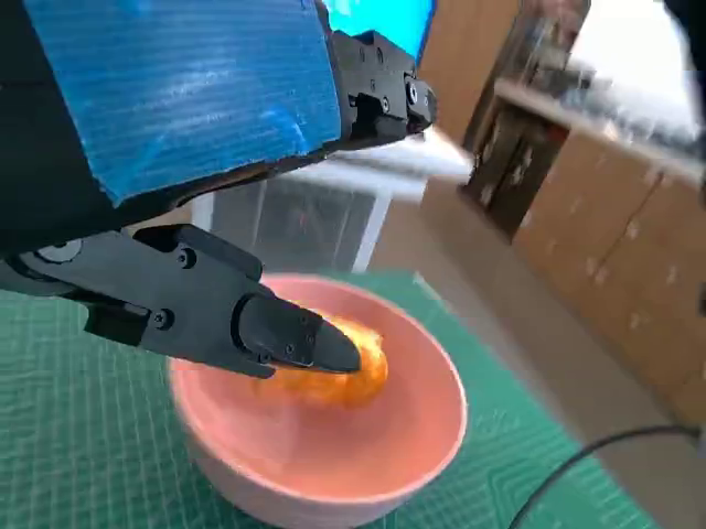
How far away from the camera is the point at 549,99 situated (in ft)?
9.24

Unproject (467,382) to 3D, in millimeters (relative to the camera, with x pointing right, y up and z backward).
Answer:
(128, -128, -478)

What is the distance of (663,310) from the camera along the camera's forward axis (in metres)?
1.96

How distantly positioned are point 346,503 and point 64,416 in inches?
8.88

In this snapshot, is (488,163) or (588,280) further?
(488,163)

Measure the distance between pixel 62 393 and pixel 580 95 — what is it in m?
3.09

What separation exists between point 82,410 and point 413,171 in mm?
1038

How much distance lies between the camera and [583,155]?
248.9cm

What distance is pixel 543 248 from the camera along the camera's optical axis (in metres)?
2.66

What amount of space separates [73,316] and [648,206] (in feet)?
7.98

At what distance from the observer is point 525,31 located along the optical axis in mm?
2953

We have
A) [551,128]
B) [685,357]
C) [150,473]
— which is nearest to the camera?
[150,473]

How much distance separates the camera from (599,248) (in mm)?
2303

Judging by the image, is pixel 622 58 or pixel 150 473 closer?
pixel 150 473

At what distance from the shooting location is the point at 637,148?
2197 mm

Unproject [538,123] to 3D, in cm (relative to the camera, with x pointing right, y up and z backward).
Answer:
(123.3, 94.5, -282.9)

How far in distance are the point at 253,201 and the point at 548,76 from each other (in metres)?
2.46

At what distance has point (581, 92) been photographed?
2660 mm

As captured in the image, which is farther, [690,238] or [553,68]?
[553,68]

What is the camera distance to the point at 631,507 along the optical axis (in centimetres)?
38.8

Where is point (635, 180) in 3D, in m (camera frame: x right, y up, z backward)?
(1.445, 0.443, -2.177)

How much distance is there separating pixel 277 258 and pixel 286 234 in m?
0.09

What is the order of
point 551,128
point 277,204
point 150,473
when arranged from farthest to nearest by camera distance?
point 551,128 → point 277,204 → point 150,473
